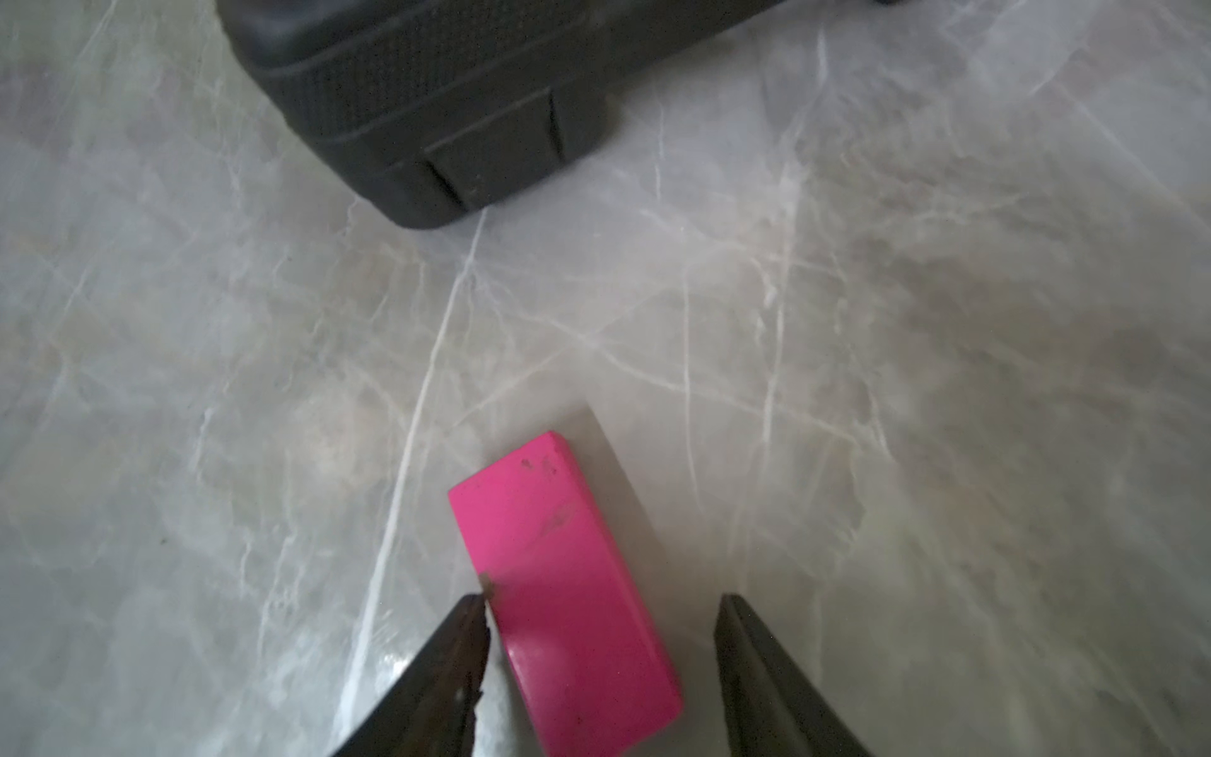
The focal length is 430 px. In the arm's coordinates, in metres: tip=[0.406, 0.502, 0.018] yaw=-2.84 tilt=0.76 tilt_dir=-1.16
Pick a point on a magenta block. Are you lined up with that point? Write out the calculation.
Magenta block: pixel (566, 590)
Where the gripper would land if lowered straight down: (604, 620)
Error right in the image ≈ -0.006 m
Error up in the image ≈ 0.006 m
Image right, in the arm's axes = (cos(yaw), sin(yaw)) = (cos(-2.84), sin(-2.84)) = (-0.955, -0.297)
Image up, in the arm's axes = (-sin(yaw), cos(yaw)) = (0.297, -0.955)
Move = error right × image right + error up × image up = -0.006 × (-0.955, -0.297) + 0.006 × (0.297, -0.955) = (0.008, -0.004) m
Target = tip + move = (0.406, 0.502) + (0.008, -0.004) = (0.414, 0.498) m
Distance to move = √(0.008² + (-0.004)²) = 0.009 m
Lined up (within 0.02 m)? 0.009 < 0.02, so yes
